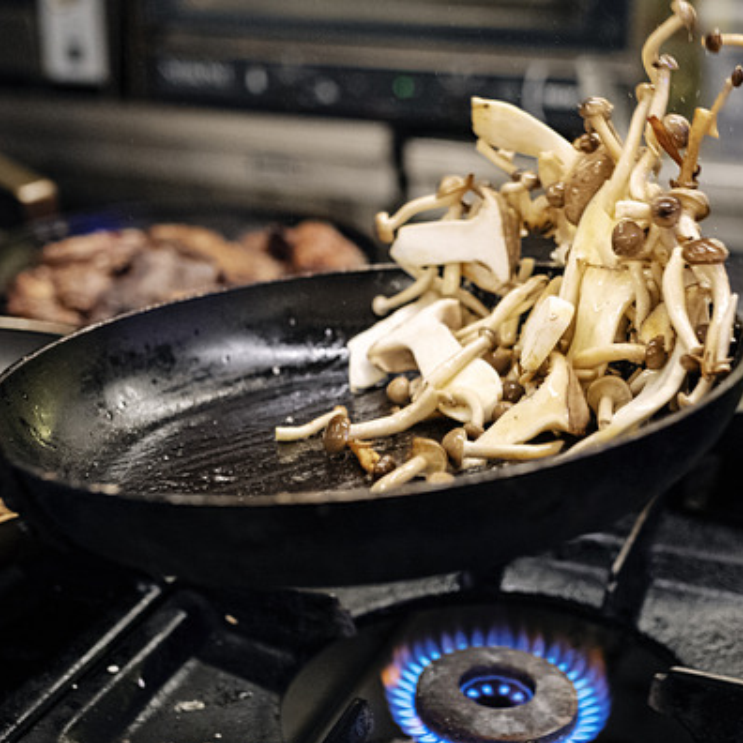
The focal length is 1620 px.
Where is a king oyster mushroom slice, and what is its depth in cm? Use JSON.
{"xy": [432, 353], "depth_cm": 65.8}
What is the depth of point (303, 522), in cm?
52.9
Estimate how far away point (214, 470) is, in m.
0.638
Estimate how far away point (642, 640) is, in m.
0.701
